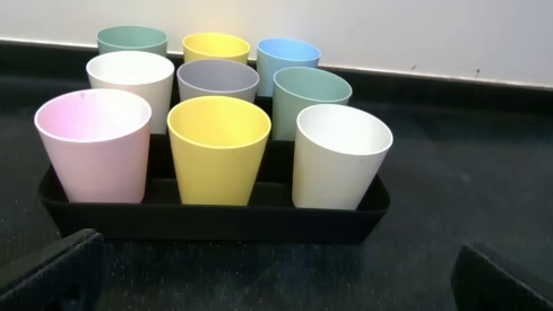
Prompt: From the black tray at <212, 223>, how far is the point at <115, 273>? If it isn't there, say "missing".
Response: Close to 7.5 cm.

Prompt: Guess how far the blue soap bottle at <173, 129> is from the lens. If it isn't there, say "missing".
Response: missing

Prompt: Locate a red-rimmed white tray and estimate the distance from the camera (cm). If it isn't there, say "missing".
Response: missing

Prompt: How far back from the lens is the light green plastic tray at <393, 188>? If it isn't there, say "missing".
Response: missing

Prompt: What's the distance from my viewpoint to the point at <179, 160>?
Response: Estimated at 26.8 cm.

